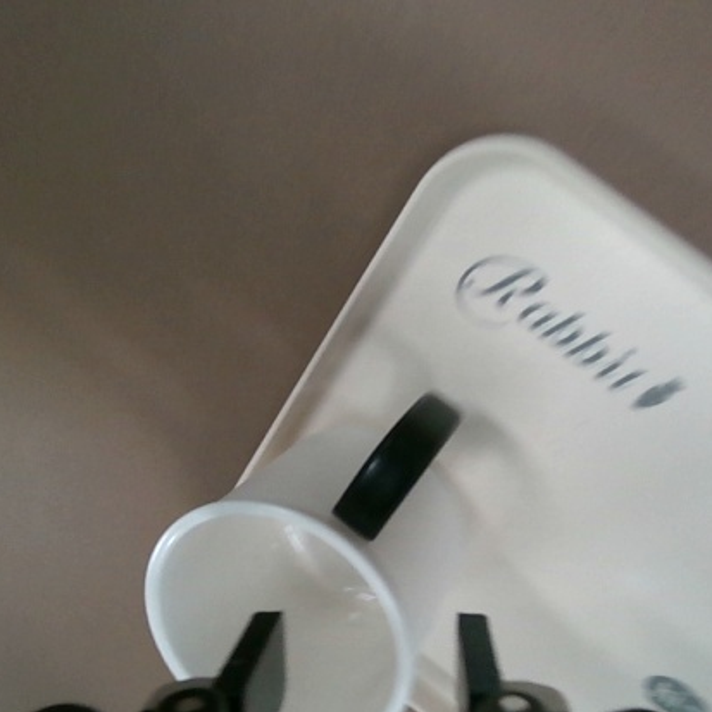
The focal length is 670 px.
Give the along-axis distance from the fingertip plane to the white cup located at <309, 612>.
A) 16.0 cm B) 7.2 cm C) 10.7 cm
C
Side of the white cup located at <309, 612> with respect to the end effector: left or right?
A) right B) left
B
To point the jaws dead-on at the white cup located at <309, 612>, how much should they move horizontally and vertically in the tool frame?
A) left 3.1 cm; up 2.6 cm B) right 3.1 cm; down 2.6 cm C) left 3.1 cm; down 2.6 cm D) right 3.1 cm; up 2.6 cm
C
